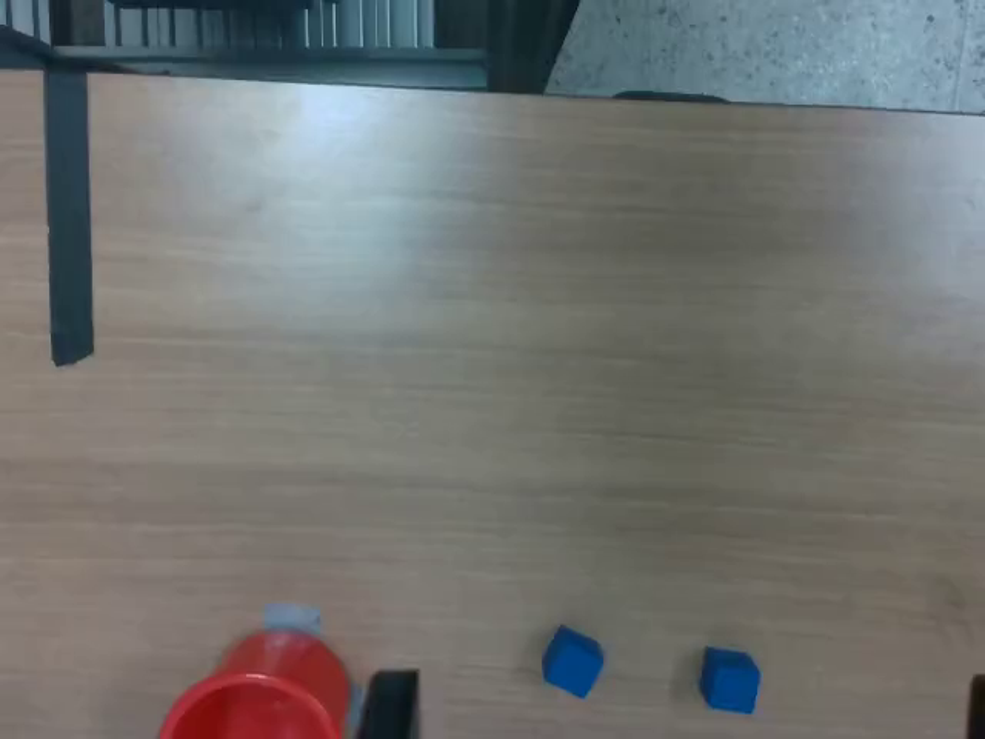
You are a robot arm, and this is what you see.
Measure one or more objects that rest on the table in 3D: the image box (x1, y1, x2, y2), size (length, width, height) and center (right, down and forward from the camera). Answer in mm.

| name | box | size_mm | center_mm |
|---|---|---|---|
| blue cube | [542, 625, 603, 699] | [27, 27, 27] | [45, 163, 534] |
| blue cube | [700, 647, 760, 714] | [28, 26, 26] | [133, 175, 537] |

